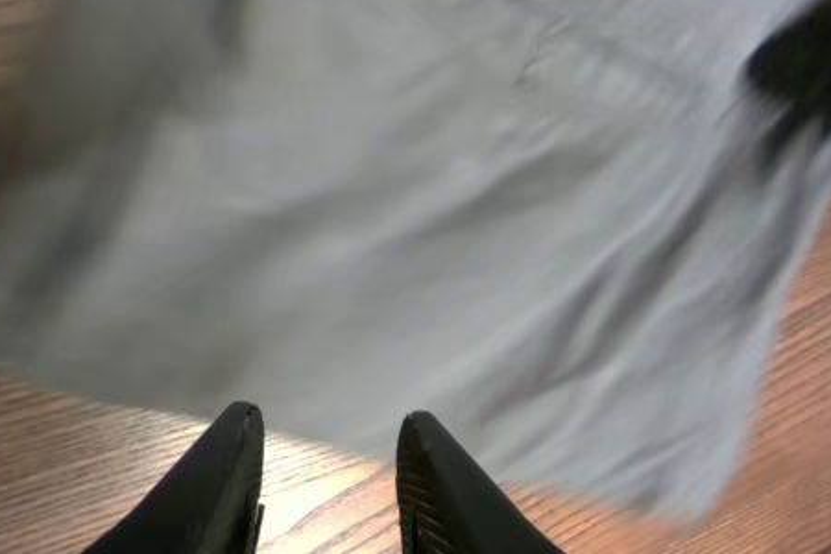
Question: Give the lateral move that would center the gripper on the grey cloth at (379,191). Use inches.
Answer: 0.6 in right

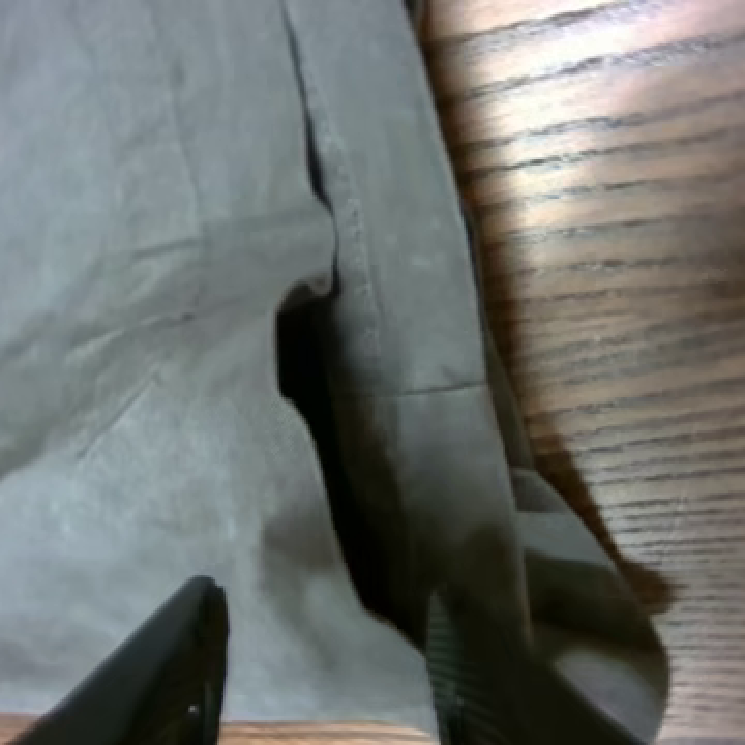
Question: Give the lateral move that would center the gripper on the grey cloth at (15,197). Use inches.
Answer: 3.1 in left

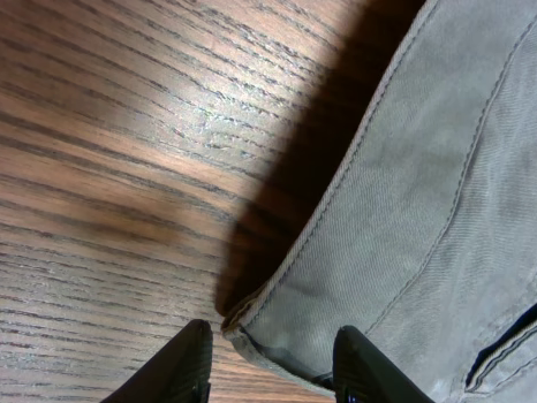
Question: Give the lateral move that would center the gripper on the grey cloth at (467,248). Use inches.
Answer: 3.3 in right

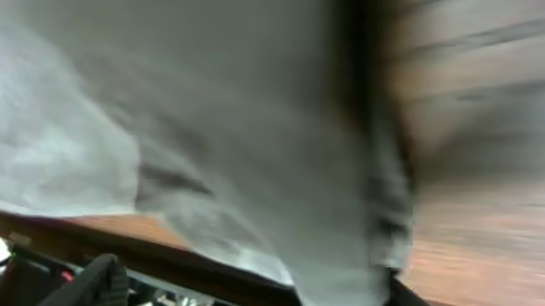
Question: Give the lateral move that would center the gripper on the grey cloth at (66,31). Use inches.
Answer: 1.1 in left

